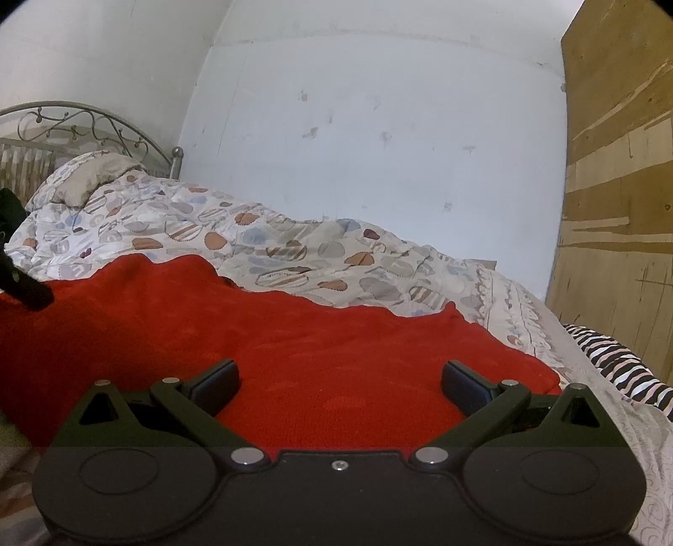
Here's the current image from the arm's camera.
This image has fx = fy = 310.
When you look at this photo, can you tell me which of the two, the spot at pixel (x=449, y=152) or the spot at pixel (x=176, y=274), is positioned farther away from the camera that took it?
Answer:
The spot at pixel (x=449, y=152)
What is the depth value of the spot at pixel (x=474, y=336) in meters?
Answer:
Roughly 0.23 metres
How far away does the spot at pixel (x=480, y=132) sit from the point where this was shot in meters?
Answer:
Roughly 1.37 metres
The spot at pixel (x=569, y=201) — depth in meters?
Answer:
Roughly 1.21 metres
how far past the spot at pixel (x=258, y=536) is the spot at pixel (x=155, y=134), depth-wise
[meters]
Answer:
Roughly 1.54 metres
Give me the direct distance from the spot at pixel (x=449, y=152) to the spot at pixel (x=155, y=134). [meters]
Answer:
Roughly 1.76 metres
